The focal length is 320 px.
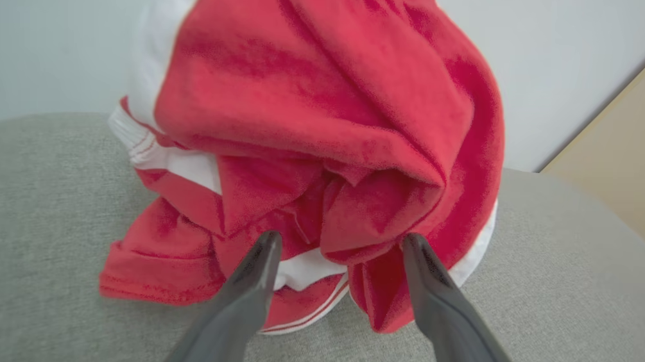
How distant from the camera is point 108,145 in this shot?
0.201 metres

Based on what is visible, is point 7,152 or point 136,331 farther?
point 7,152

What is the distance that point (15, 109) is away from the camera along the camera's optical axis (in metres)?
0.421

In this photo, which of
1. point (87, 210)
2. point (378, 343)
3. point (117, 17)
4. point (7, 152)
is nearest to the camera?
point (378, 343)

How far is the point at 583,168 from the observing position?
0.651m

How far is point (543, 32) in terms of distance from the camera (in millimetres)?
505

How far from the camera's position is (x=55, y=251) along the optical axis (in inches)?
5.53

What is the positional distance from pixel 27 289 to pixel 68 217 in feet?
0.129

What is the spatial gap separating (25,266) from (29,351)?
41mm

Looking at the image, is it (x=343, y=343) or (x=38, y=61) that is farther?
(x=38, y=61)

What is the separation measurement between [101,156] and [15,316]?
100 mm

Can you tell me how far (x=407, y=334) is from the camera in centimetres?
14.8

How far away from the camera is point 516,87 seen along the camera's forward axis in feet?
1.877

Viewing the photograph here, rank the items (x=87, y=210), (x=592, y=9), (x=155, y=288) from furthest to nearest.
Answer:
(x=592, y=9), (x=87, y=210), (x=155, y=288)

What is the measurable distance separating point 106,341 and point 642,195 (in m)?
0.856

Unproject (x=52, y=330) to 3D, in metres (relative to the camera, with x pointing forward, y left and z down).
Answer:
(0.115, 0.102, 0.056)

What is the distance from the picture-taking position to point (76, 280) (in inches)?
5.17

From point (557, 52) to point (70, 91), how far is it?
75.1 centimetres

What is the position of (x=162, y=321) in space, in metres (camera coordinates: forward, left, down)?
(0.126, 0.066, 0.058)

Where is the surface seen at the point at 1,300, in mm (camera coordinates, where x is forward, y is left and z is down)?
(122, 128, 47)

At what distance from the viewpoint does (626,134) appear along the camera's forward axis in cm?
60.3

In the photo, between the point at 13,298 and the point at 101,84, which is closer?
the point at 13,298

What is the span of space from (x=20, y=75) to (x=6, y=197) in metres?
0.346
